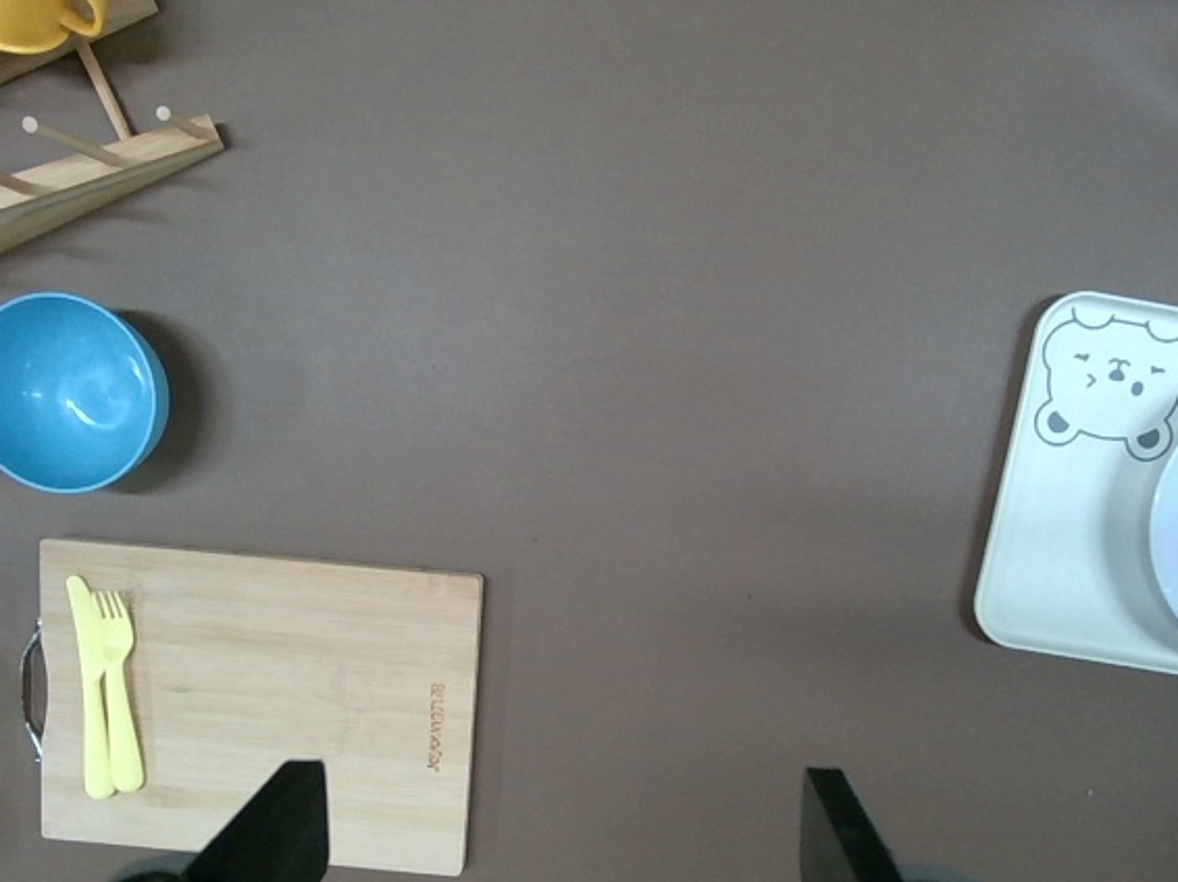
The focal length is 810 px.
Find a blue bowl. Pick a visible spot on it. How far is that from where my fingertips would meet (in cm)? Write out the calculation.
Where the fingertips would meet: pixel (565, 813), depth ≈ 16.4 cm
Blue bowl: pixel (61, 385), depth ≈ 57.7 cm
Ahead = object depth - fingertip depth = 57.7 - 16.4 = 41.3 cm
Right of the fingertips ≈ -39.0 cm
Down from the fingertips ≈ -15.1 cm
Total distance = √(ahead² + right² + down²) = √(41.3² + (-39.0)² + (-15.1)²) = 58.8 cm
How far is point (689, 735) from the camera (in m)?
0.623
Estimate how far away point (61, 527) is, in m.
0.607
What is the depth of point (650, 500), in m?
0.603
